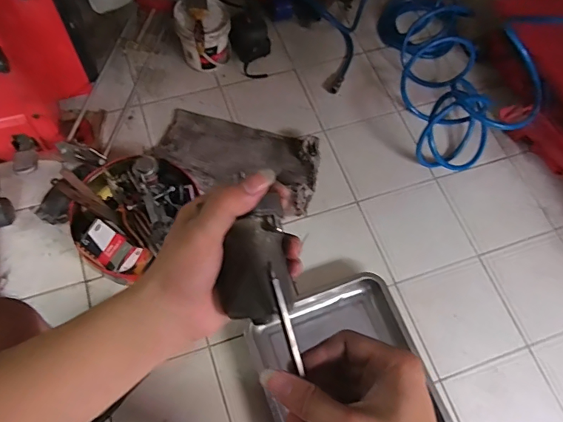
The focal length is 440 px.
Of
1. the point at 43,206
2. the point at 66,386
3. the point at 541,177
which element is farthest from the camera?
the point at 541,177

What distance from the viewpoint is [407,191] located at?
100.4 centimetres

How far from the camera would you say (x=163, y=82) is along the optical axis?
1.06 metres

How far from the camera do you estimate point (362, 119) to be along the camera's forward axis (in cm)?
108.2

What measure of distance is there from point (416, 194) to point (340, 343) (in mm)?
753

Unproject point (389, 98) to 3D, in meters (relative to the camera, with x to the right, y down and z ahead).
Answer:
(0.265, -0.276, 1.105)

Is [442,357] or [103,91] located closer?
[442,357]

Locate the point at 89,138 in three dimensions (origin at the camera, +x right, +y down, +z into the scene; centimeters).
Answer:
(-44.1, -16.4, 99.5)

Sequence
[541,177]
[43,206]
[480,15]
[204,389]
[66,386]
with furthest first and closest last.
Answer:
[480,15] > [541,177] > [43,206] > [204,389] > [66,386]

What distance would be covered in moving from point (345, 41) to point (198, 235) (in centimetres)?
102.9

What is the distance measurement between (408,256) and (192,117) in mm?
576

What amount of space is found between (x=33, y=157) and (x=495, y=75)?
1172 millimetres

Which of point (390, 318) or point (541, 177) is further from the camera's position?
point (541, 177)

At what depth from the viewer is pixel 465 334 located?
0.89 meters

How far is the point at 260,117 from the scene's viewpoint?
106.9cm

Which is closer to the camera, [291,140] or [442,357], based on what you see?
[442,357]

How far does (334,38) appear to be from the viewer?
117.9 cm

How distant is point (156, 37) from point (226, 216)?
873mm

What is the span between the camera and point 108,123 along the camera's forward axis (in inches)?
40.59

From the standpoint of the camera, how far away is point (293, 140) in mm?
1056

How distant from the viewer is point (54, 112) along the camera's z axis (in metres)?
0.92

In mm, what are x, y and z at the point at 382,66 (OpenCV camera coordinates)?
(263, -378, 1173)

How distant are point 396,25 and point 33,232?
1025mm
